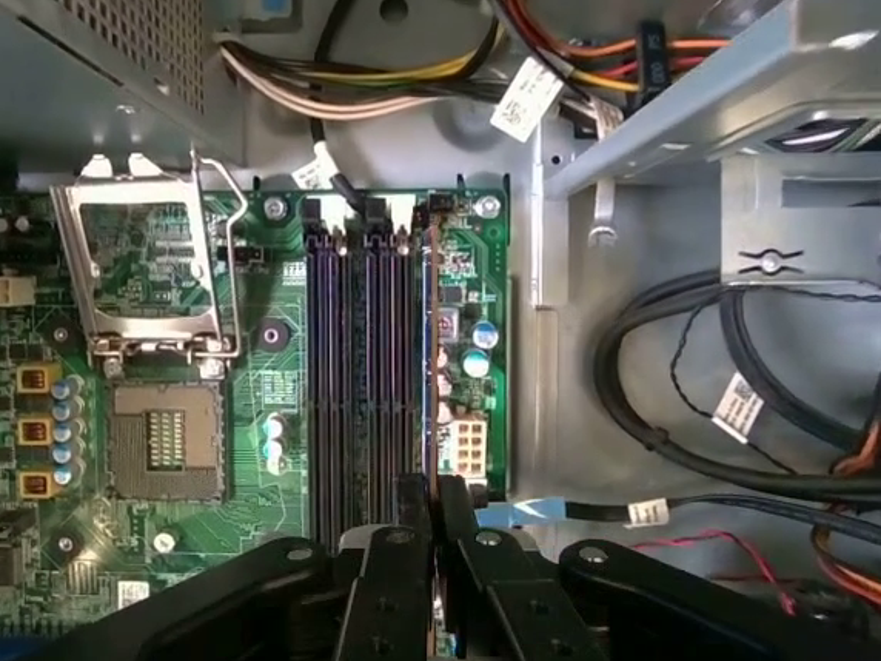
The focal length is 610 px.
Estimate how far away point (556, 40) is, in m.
0.173
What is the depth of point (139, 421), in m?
0.210
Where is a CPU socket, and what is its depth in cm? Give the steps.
Pixel: (165, 429)
Edge pixels: (108, 442), (221, 442)
Apparent size = 221 − 108 = 113 px
True size ≈ 4.0 cm
Depth = focal length × true size / apparent size = 610 × 4.0 / 113 = 21.6 cm
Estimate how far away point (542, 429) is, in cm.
22.1
